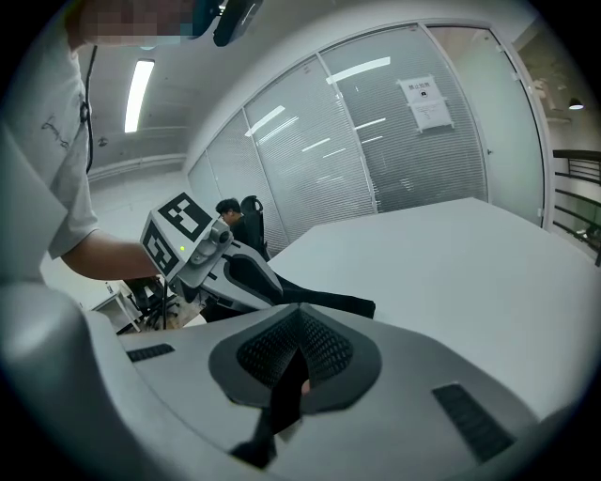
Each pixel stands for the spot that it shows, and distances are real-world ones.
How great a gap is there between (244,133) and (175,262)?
1.954 m

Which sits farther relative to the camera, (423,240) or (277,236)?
(277,236)

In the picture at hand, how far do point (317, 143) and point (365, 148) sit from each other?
433mm

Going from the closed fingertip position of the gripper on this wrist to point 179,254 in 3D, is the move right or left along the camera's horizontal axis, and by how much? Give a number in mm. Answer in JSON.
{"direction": "left", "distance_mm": 112}

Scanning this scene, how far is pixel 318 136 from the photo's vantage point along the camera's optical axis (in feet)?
3.724

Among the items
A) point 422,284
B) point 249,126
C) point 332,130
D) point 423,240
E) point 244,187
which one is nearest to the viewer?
point 422,284

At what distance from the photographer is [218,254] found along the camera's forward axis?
176 mm

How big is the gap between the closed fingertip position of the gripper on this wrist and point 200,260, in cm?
12.5

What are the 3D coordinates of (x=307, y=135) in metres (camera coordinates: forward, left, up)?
(1.176, -0.039, 0.970)

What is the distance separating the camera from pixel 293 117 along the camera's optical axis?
3.775ft

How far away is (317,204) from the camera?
4.610ft

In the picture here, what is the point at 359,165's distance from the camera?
1093 mm

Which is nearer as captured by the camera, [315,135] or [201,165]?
[315,135]

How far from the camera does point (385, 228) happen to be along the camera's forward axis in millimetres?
521

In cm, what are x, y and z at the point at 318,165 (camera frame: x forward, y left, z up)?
(124.8, -14.4, 68.2)

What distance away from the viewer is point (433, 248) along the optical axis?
0.959 ft

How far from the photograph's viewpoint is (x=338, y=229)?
0.718m

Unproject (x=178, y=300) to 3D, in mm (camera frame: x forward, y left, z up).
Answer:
(2026, 2304, -1140)

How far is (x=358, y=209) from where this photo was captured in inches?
48.87

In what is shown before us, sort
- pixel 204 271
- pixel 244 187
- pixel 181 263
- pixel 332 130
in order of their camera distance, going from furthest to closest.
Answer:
pixel 244 187 → pixel 332 130 → pixel 204 271 → pixel 181 263

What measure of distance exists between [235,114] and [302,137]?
1.078 metres

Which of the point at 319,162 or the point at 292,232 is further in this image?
the point at 292,232

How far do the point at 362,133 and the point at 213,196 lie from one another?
2324mm

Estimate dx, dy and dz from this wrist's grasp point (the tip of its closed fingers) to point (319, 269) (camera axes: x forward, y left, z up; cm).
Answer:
(31.0, -5.6, -3.8)

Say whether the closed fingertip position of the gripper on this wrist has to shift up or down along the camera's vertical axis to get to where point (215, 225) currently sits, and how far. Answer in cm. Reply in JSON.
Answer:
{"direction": "up", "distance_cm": 7.0}

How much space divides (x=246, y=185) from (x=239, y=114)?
3.084 ft

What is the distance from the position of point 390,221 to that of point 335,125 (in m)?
1.019
